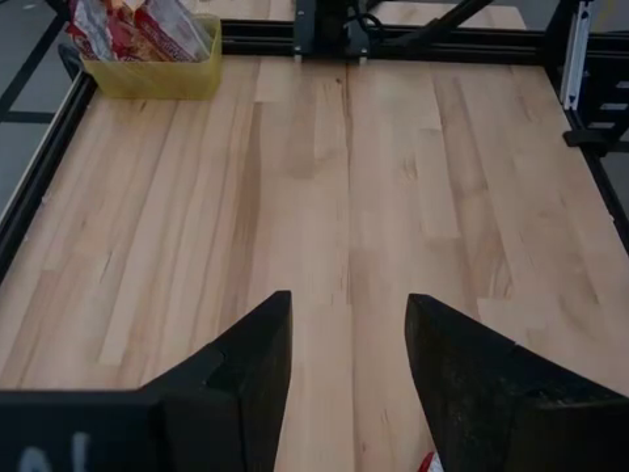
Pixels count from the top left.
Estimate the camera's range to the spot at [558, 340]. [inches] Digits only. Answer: 17.4
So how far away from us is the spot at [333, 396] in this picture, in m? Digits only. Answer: 0.402
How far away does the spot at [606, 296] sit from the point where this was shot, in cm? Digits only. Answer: 47.3
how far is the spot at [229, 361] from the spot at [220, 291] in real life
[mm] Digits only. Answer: 406
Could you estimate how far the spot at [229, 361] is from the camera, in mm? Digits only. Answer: 68
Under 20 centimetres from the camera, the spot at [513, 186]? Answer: no
